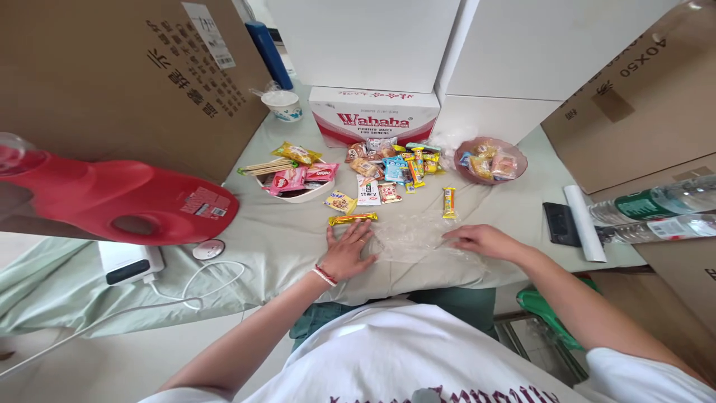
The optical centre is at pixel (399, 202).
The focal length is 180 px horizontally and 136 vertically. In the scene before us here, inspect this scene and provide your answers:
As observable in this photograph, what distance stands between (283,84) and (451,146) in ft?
2.538

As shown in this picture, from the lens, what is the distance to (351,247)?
379 millimetres

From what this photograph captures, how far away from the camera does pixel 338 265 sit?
0.352 metres

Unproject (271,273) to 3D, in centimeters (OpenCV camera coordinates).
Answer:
(-28.0, 20.7, 38.6)

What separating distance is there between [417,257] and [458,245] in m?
0.109

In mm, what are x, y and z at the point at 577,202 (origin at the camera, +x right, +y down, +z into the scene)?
(540, 4, 536)

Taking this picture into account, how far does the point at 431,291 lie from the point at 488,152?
1.787ft

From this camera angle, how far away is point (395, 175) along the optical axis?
1.746 ft

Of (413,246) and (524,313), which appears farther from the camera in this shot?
(524,313)

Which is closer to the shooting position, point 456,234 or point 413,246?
point 456,234

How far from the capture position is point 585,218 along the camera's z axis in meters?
0.505

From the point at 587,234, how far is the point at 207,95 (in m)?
1.058

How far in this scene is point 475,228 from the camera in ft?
1.151

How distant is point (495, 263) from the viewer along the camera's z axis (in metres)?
0.455

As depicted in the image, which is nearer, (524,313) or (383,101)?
(383,101)

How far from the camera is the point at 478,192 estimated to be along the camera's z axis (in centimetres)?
55.2

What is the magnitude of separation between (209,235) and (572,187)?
1.022 meters

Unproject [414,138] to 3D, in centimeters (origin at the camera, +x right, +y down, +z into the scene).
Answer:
(4.9, -26.7, 56.7)

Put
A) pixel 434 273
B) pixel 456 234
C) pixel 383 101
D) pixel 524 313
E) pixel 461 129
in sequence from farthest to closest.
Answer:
pixel 524 313 → pixel 461 129 → pixel 383 101 → pixel 434 273 → pixel 456 234

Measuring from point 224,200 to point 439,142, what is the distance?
1.939ft

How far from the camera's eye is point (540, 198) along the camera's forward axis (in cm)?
57.8

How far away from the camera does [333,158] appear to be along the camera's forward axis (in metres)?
0.569

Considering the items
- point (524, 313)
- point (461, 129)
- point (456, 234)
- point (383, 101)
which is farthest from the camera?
point (524, 313)
